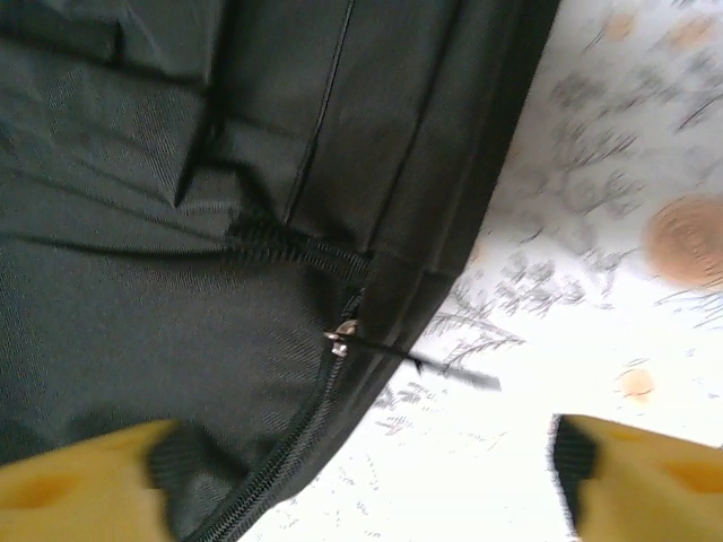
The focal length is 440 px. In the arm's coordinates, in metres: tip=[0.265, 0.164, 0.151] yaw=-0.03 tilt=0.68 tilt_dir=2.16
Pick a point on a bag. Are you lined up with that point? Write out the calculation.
Bag: pixel (240, 180)
Where the gripper would land, going straight down: (487, 366)
Offset right in the image ≈ -0.071 m
Offset up in the image ≈ 0.078 m
Image right, in the arm's axes = (cos(yaw), sin(yaw)) = (cos(-0.03), sin(-0.03)) = (1.000, -0.030)
Image up, in the arm's axes = (-sin(yaw), cos(yaw)) = (0.030, 1.000)
Move = offset right × image right + offset up × image up = -0.071 × (1.000, -0.030) + 0.078 × (0.030, 1.000) = (-0.069, 0.080) m
Target = tip + move = (0.265, 0.164) + (-0.069, 0.080) = (0.196, 0.244) m
Distance to move = √((-0.069)² + 0.080²) = 0.106 m
Lined up (within 0.02 m)? 0.106 ≥ 0.02, so no
